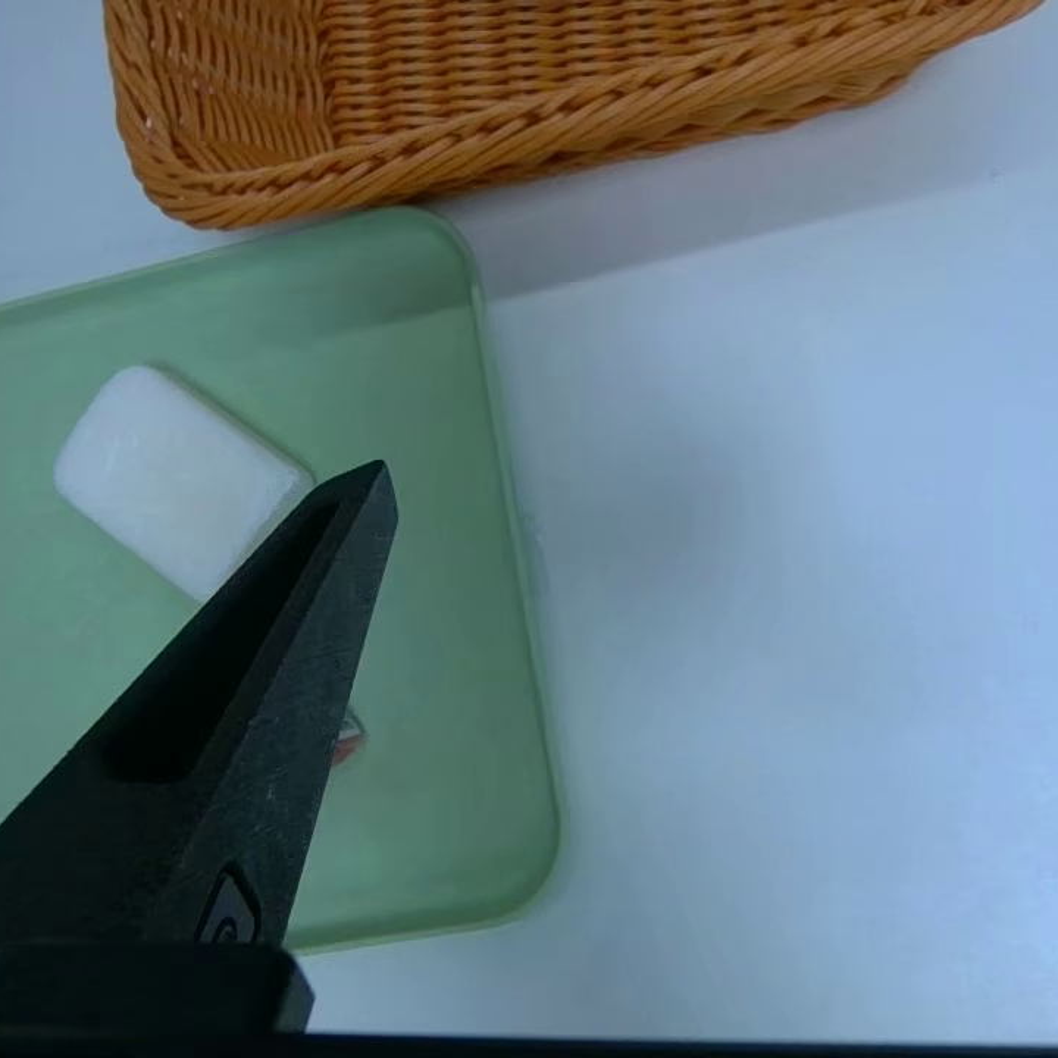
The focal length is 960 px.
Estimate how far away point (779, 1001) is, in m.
0.324
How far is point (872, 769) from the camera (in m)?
0.329
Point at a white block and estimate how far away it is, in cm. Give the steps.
Location: (171, 475)
Edge pixels: (124, 544), (224, 415)
Apparent size = sqrt((224 - 124)^2 + (544 - 415)^2) = 163 px
True size ≈ 6.0 cm
Distance from the camera = focal length * true size / apparent size = 960 * 6.0 / 163 = 35.3 cm
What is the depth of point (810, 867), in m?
0.328
